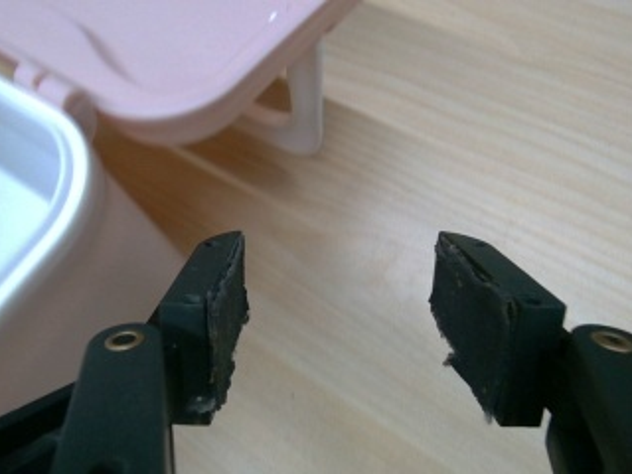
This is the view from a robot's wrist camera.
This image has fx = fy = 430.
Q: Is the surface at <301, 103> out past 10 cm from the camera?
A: Yes
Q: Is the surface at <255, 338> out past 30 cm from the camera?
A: No
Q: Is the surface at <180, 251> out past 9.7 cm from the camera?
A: Yes
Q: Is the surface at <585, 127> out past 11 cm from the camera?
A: Yes
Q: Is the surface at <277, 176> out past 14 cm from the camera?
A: Yes
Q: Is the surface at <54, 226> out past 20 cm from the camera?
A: No
